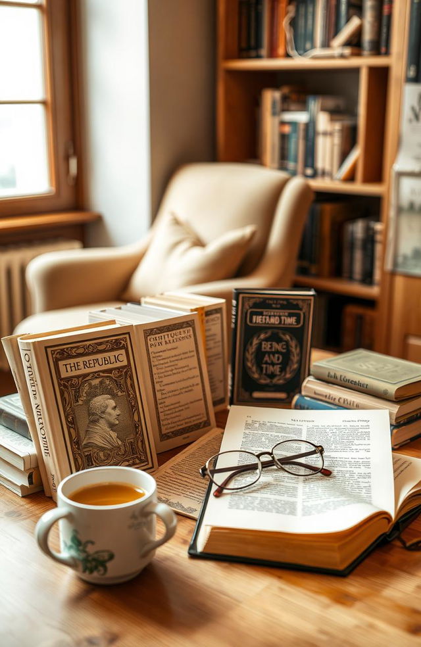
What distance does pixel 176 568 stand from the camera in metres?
0.81

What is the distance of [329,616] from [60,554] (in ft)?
0.99

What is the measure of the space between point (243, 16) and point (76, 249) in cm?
120

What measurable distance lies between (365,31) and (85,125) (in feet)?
4.16

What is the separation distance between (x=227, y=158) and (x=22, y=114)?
0.90 metres

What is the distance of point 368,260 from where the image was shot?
8.96 ft

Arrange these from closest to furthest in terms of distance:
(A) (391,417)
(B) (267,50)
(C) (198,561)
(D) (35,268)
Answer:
(C) (198,561), (A) (391,417), (D) (35,268), (B) (267,50)

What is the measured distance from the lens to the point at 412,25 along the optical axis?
2.30 metres

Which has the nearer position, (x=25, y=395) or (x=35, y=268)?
(x=25, y=395)

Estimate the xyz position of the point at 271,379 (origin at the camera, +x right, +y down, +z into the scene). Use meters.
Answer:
(0.11, 0.10, 1.26)

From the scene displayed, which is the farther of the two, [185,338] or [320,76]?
[320,76]

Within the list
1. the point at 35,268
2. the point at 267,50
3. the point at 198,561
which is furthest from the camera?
the point at 267,50

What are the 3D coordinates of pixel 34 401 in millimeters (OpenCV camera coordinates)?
(-238, 105, 936)

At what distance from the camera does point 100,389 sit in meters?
0.96

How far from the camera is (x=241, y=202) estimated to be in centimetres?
248

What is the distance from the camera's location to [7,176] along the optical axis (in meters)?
2.99

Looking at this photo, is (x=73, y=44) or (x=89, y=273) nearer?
(x=89, y=273)

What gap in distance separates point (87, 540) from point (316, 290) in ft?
7.80

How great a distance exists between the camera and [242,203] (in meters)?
2.48

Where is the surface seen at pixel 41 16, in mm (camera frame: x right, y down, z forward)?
(-717, -1298, 2932)

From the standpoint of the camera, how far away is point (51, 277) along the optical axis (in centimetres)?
237

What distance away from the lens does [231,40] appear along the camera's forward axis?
114 inches

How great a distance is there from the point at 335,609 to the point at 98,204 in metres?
2.61
